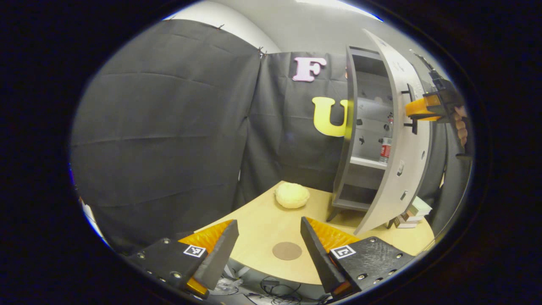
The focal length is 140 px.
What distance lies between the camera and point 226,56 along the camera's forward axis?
0.707 meters

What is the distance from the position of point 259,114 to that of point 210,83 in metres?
0.438

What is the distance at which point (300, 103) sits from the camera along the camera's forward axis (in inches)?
32.44

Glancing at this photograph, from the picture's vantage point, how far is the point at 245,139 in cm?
103.3

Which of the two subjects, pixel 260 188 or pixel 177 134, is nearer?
pixel 177 134

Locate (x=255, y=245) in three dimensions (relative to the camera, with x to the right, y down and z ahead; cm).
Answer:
(-4.7, 36.6, 39.0)

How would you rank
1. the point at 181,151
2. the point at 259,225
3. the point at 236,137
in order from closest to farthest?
the point at 259,225, the point at 181,151, the point at 236,137

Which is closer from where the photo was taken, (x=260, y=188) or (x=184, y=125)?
(x=184, y=125)

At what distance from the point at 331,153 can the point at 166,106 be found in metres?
1.028

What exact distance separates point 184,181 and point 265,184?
0.579 metres

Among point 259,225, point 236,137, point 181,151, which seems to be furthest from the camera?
point 236,137

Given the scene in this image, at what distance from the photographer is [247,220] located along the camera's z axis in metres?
0.514

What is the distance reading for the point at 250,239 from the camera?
0.416 meters

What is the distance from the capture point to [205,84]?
0.694 metres

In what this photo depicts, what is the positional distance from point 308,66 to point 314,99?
0.352 metres

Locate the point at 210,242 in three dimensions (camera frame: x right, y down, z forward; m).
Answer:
(-0.043, 0.074, 0.075)

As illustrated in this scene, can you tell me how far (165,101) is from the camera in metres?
0.514

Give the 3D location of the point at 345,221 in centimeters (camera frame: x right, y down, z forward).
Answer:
(37.6, 36.5, 51.6)

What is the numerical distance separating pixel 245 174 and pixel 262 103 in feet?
2.123

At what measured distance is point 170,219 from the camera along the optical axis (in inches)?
25.68

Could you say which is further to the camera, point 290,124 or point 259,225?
point 290,124

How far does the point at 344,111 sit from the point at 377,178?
51.0 centimetres

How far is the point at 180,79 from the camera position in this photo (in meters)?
0.532
